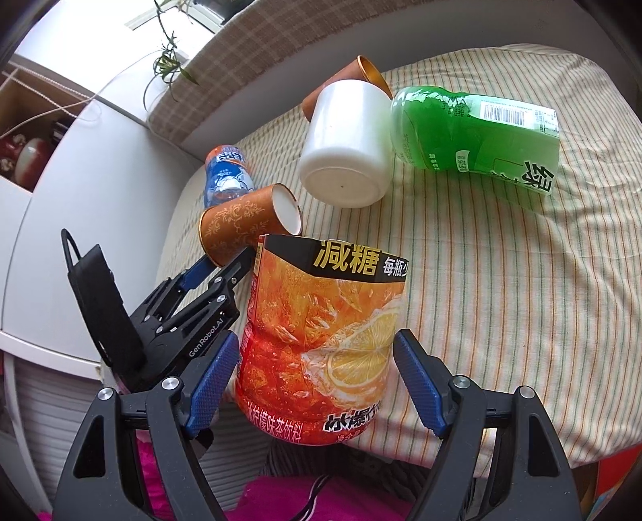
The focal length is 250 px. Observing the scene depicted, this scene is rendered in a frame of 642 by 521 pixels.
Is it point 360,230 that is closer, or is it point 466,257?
point 466,257

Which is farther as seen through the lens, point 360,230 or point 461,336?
point 360,230

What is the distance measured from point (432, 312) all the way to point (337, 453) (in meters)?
0.36

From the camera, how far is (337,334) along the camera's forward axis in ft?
0.30

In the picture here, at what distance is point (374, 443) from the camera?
0.429ft

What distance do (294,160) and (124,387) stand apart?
0.937 feet

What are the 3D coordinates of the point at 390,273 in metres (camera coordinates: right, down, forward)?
(0.029, 0.005, 0.100)

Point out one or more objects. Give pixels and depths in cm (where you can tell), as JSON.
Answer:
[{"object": "orange cut-off tea bottle", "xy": [321, 341], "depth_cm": 9.0}, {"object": "white cabinet", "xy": [79, 181]}]

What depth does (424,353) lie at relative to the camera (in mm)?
89

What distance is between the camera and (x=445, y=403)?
62 mm

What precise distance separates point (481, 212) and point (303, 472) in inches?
17.64

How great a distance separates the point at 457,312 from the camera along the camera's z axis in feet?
0.45

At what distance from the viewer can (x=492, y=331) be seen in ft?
0.39

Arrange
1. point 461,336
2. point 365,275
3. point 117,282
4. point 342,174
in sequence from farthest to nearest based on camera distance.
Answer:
1. point 117,282
2. point 342,174
3. point 461,336
4. point 365,275

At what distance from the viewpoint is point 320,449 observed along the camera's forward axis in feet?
1.12

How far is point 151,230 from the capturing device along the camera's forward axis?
520 millimetres

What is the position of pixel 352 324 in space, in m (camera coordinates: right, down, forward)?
(0.012, 0.025, 0.092)

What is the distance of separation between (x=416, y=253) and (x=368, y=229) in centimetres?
4.6
